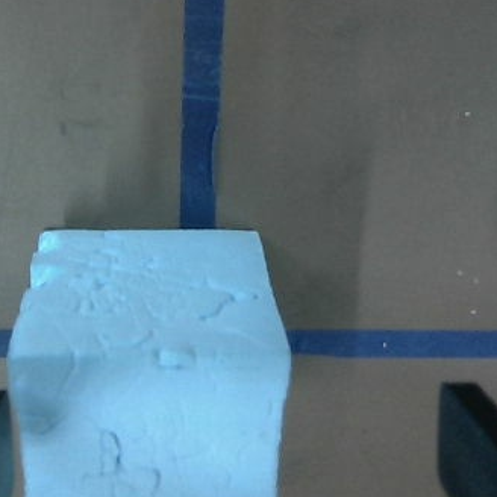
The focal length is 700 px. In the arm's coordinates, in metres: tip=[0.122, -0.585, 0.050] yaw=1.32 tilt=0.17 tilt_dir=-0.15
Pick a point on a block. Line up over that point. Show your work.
Block: pixel (150, 352)
Where the gripper would land: (220, 402)
Offset right in the picture ≈ -0.015 m
Offset up in the picture ≈ 0.019 m
Picture right, in the arm's axes = (cos(yaw), sin(yaw)) = (cos(1.32), sin(1.32)) = (0.248, 0.969)
Picture up, in the arm's axes = (-sin(yaw), cos(yaw)) = (-0.969, 0.248)
Move = offset right × picture right + offset up × picture up = -0.015 × (0.248, 0.969) + 0.019 × (-0.969, 0.248) = (-0.022, -0.010) m
New position = tip + move = (0.122, -0.585) + (-0.022, -0.010) = (0.100, -0.595) m
Length of the move = √((-0.022)² + (-0.010)²) = 0.024 m
Lined up already (within 0.02 m)? 0.024 ≥ 0.02, so no
